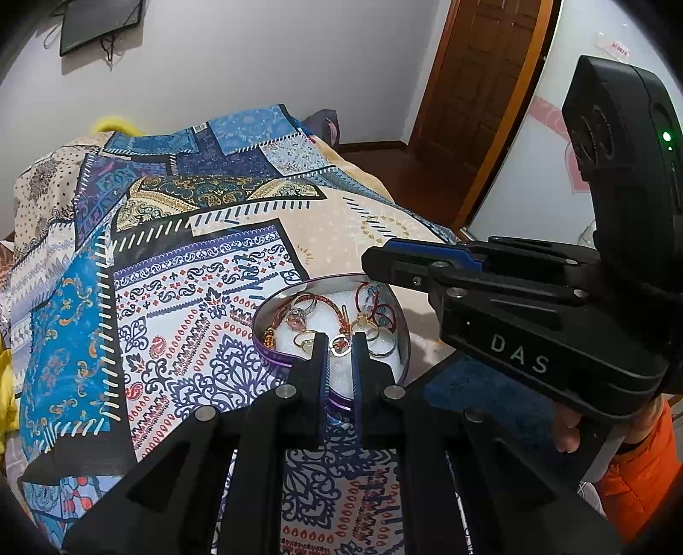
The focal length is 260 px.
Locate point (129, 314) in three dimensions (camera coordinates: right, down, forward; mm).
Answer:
(-168, 31, 155)

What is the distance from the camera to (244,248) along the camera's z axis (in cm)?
21.9

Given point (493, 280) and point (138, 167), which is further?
point (138, 167)

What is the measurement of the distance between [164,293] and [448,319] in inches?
7.78

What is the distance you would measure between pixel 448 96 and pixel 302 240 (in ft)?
6.201

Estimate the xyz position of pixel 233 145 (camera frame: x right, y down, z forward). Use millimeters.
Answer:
(-249, -298, 512)

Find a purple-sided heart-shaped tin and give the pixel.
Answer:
(273,299)

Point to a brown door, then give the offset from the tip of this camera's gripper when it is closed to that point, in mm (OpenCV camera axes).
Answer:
[482, 86], offset (914, -1266, 1060)

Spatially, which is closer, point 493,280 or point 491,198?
point 493,280

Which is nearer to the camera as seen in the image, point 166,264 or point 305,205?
point 166,264

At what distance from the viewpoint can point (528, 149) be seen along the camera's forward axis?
77.6 cm

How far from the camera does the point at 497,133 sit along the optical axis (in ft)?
2.701

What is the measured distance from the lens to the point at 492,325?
0.064 metres

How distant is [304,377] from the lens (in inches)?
3.48

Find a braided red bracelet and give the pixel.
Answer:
[318, 299]

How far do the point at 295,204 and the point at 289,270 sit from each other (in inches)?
3.51

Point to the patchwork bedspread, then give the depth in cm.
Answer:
[170,308], 17.0 cm

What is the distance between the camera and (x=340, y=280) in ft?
0.623

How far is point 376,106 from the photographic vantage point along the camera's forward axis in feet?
5.178

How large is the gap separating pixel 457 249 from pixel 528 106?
1106 mm

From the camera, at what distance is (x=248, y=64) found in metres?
0.911
